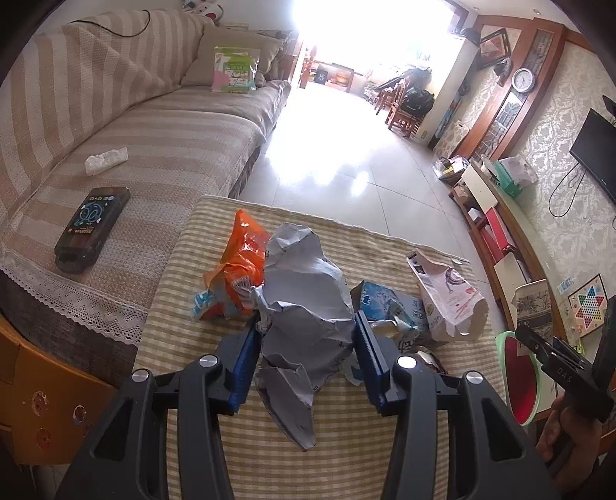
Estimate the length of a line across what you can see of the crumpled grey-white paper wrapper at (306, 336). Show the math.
Physical size ≈ 4.0 cm
Opposite edges: (261, 336), (352, 336)
Apparent size = 352 - 261 = 91 px
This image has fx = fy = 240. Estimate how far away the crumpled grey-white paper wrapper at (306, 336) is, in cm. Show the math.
Distance = focal length × physical size / apparent size = 240 × 4.0 / 91 = 10.5 cm
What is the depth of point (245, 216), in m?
0.264
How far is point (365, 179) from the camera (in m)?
1.417
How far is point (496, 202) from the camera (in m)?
1.179
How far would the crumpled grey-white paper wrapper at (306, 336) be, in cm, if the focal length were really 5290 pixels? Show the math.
Distance = focal length × physical size / apparent size = 5290 × 4.0 / 91 = 232.5 cm
